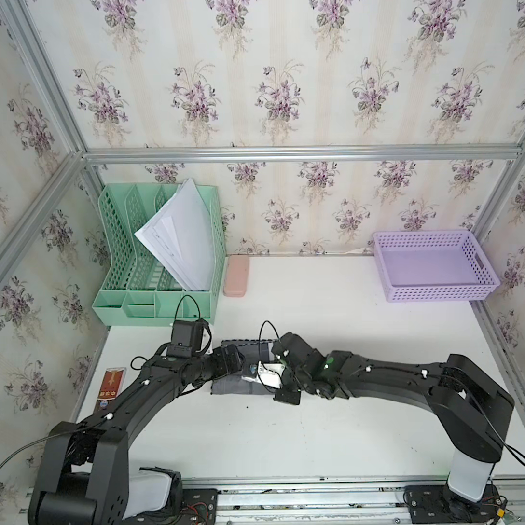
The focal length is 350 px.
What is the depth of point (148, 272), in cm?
116.5
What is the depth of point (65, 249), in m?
0.928
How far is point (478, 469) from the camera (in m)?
0.552
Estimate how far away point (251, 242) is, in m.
1.231
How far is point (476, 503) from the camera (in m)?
0.626
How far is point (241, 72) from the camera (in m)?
0.845
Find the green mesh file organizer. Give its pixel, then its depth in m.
(138, 288), 1.091 m
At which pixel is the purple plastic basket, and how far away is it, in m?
(446, 264), 1.198 m
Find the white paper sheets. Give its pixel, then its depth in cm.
(180, 234), 96.6 cm
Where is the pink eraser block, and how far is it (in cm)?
(236, 271), 118.1 cm
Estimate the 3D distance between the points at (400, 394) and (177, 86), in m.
0.852
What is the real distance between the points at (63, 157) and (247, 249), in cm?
59.0
